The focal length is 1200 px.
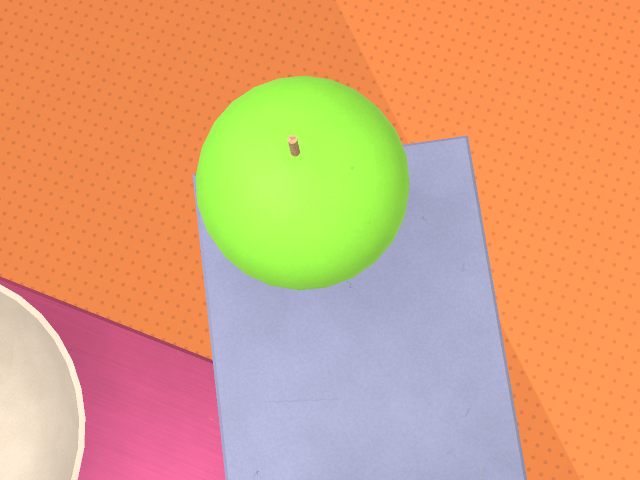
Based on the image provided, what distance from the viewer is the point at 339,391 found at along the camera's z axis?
0.36m

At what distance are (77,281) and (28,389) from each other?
0.95 meters

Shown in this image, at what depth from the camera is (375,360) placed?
36.0cm

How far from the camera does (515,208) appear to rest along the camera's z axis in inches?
60.74

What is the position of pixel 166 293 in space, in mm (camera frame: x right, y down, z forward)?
(-197, 69, 1540)

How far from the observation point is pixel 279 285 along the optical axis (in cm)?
34.0

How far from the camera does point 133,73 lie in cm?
162.0

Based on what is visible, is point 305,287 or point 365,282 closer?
point 305,287

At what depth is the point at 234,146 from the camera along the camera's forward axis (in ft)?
1.06

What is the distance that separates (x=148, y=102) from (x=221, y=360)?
128.1 centimetres

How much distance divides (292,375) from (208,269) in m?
0.04

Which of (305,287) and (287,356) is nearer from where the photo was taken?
(305,287)

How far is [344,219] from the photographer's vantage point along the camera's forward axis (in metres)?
0.32

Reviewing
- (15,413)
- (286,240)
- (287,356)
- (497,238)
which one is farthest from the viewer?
(497,238)

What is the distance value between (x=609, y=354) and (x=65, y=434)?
3.360 feet

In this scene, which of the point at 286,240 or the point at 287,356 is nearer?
the point at 286,240

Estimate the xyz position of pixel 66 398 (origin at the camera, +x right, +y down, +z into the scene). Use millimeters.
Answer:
(-124, 78, 587)

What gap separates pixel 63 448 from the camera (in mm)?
587

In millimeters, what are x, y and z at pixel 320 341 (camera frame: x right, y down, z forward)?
(0, 31, 362)

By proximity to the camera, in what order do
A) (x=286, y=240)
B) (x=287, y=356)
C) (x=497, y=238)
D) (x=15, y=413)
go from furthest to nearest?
(x=497, y=238) > (x=15, y=413) > (x=287, y=356) > (x=286, y=240)

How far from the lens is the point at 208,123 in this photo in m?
1.60

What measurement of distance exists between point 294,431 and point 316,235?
6.9 centimetres

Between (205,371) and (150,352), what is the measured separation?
3.1 cm
